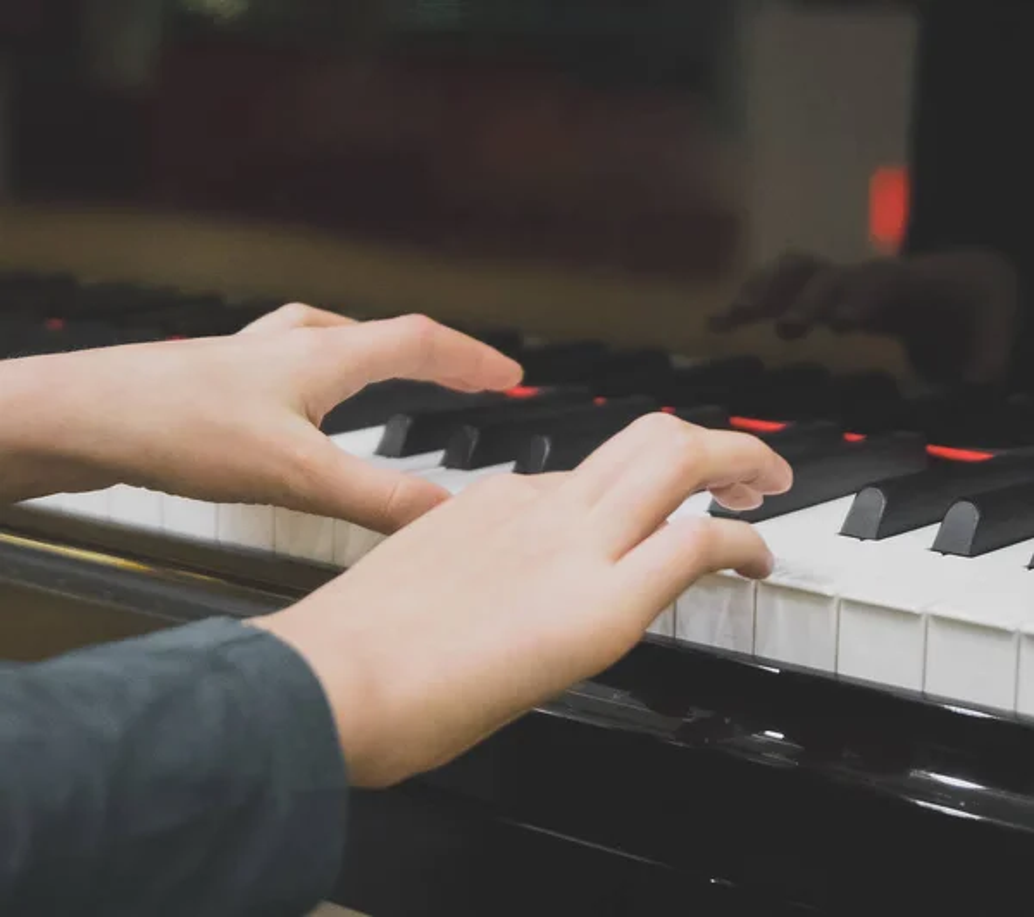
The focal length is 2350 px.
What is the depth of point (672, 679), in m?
0.59
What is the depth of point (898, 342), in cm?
69.9
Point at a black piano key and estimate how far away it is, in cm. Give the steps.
Pixel: (840, 473)
Endpoints: (712, 514), (922, 442)
Size in pixels = √((922 − 712)² + (514 − 442)²) = 222 px
True size ≈ 6.3 cm
Distance from the camera = focal length × true size / size in pixels = 2350 × 6.3 / 222 = 66.7 cm
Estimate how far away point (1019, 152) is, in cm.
66.5
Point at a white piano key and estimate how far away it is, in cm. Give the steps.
Pixel: (803, 586)
Endpoints: (791, 664), (817, 505)
Size in pixels = √((817 − 791)² + (664 − 505)²) = 161 px
True size ≈ 3.9 cm
Distance from the camera = focal length × true size / size in pixels = 2350 × 3.9 / 161 = 56.9 cm
